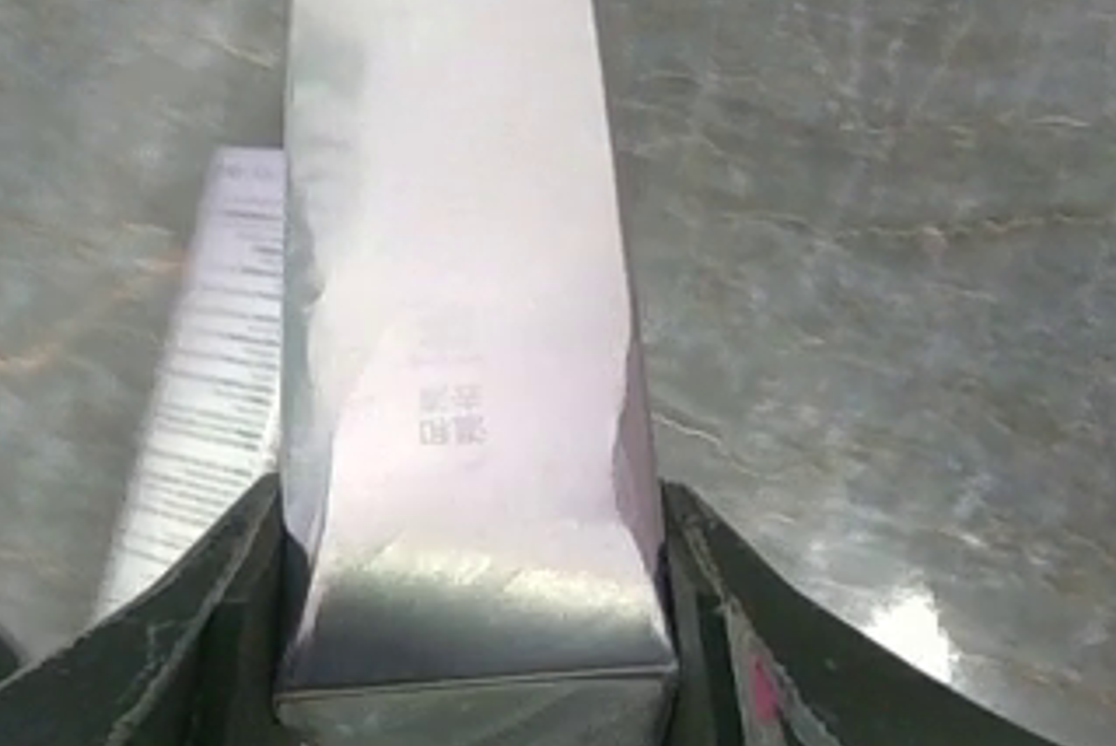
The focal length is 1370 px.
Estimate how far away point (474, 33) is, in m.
0.155
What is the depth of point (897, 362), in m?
0.278
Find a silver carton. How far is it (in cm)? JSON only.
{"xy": [477, 653], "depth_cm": 11.6}
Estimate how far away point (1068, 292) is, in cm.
26.3
